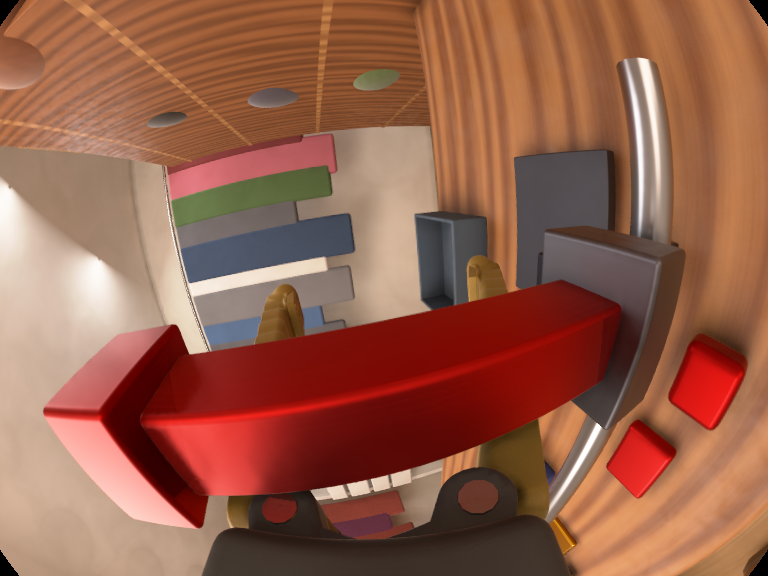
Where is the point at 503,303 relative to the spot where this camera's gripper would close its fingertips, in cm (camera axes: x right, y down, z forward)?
(3.4, 0.1, -16.2)

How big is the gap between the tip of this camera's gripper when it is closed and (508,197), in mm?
222

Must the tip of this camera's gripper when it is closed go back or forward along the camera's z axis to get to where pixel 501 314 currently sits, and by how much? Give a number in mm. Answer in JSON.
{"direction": "back", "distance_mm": 168}

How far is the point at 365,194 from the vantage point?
216.4 centimetres

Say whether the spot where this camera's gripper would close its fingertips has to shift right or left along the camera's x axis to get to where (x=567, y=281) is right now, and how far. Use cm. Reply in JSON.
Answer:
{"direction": "right", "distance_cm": 6.3}

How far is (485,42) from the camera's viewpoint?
0.840ft

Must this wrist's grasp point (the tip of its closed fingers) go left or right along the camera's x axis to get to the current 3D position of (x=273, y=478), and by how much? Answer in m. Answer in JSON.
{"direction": "left", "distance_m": 0.023}

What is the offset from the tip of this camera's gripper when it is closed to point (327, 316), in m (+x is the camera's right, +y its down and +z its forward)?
(-0.492, 0.245, 2.167)

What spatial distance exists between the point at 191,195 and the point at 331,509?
3.245 m

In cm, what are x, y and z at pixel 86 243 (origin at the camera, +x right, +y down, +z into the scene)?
(-195.3, -29.2, 107.1)

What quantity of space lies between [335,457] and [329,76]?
0.972 m

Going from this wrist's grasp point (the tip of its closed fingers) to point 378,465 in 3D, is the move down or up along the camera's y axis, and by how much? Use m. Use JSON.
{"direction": "down", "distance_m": 0.035}

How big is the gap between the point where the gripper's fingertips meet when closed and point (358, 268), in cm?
212.2

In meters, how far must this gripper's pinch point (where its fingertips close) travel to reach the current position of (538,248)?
0.181

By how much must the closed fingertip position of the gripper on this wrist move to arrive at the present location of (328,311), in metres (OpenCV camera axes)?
(-0.480, 0.200, 2.155)

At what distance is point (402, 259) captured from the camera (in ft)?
7.896

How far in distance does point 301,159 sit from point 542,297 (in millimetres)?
1854

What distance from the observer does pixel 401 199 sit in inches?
88.38

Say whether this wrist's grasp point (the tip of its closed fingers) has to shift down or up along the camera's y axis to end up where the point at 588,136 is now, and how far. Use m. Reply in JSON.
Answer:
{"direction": "up", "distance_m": 0.141}

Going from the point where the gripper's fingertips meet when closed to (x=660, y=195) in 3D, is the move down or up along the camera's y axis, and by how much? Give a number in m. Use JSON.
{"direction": "up", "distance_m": 0.037}
